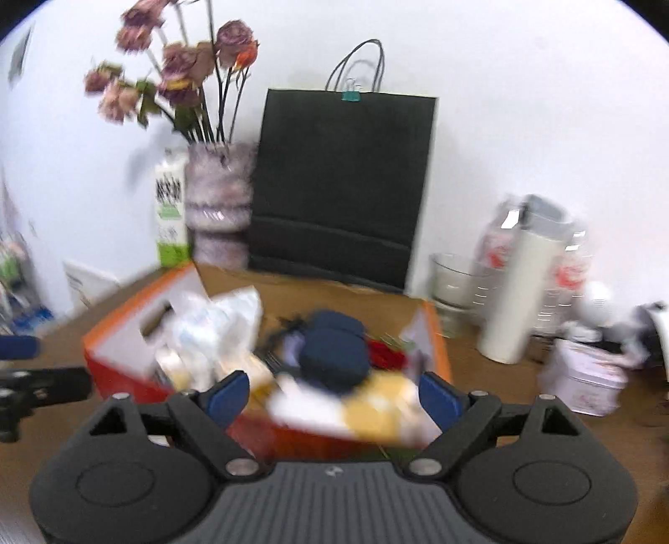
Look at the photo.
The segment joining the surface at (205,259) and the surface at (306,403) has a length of 15 inches.
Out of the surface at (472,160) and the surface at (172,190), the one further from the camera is the surface at (172,190).
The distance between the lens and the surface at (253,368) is 11 inches.
